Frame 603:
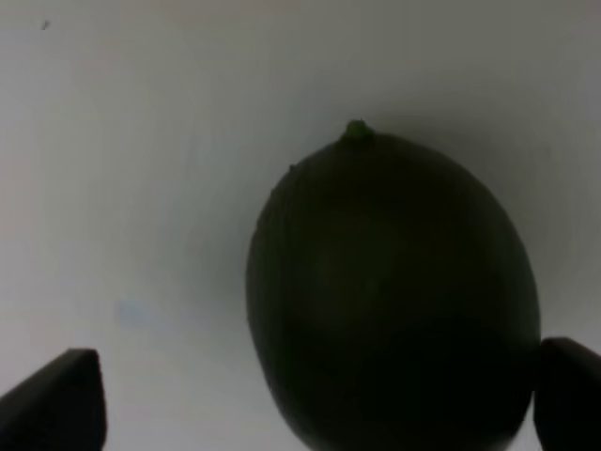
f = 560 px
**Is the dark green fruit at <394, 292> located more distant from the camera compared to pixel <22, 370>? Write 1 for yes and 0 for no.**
0

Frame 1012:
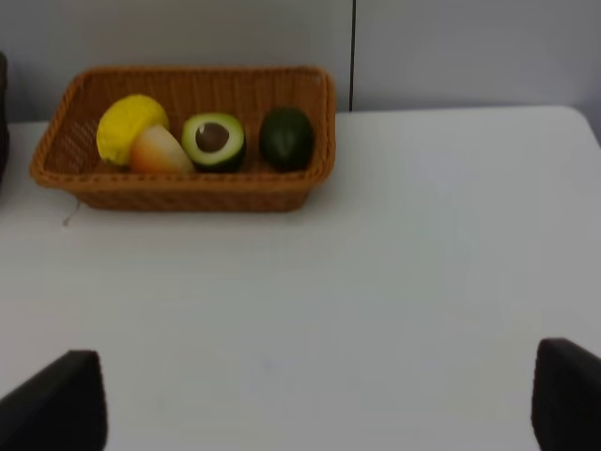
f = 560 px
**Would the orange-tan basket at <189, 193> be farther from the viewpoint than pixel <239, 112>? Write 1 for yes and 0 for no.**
0

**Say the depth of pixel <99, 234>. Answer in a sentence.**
The depth is 0.608 m.

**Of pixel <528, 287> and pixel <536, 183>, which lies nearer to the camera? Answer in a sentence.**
Pixel <528, 287> is nearer the lens.

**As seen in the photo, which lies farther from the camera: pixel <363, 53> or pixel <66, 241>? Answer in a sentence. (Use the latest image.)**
The more distant is pixel <363, 53>.

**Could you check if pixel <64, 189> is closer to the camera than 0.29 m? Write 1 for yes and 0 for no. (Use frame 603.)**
1

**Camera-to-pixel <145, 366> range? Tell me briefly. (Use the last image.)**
Close to 0.494 m.

